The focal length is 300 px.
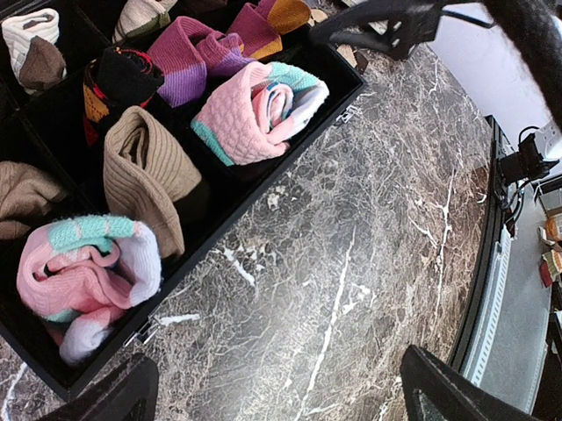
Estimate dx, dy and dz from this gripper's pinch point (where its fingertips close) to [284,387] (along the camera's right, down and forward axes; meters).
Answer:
(0.007, 0.102, 0.145)

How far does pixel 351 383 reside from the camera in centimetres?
26.6

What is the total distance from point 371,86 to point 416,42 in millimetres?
229

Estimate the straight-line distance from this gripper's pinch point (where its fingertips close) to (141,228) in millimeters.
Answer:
90

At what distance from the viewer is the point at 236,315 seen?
0.238 metres

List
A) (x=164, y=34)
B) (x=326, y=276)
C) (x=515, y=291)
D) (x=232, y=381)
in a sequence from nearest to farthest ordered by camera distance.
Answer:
1. (x=164, y=34)
2. (x=232, y=381)
3. (x=326, y=276)
4. (x=515, y=291)

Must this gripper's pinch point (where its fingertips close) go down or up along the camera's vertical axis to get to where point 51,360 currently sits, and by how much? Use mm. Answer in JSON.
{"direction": "down", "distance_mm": 28}

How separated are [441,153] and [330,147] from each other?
246 mm

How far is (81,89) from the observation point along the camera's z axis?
0.181 metres

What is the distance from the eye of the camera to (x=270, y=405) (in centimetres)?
22.7

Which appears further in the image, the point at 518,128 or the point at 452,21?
the point at 518,128

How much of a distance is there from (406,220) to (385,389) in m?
0.208

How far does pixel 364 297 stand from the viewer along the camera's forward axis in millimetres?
299

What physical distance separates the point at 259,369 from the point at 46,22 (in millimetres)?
324

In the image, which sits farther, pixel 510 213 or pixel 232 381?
pixel 510 213

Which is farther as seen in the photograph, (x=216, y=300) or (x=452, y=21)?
(x=452, y=21)

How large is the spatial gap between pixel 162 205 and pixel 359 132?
0.938 feet

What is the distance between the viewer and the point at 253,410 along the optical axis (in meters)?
0.220

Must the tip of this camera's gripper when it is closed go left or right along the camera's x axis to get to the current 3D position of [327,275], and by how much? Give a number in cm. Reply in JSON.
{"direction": "right", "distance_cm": 4.9}

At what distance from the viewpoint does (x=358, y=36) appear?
0.198m

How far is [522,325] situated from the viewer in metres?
0.467

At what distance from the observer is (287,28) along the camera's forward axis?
248 mm

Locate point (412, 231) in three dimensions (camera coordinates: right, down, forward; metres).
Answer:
(0.177, 0.026, 0.358)

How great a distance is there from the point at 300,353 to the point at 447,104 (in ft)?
1.789

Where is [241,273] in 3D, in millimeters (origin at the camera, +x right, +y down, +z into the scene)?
(-27, 52, 250)

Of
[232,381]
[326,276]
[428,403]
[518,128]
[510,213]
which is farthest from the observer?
[518,128]

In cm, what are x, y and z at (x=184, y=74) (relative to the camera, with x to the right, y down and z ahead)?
(-6.7, -10.4, 20.5)
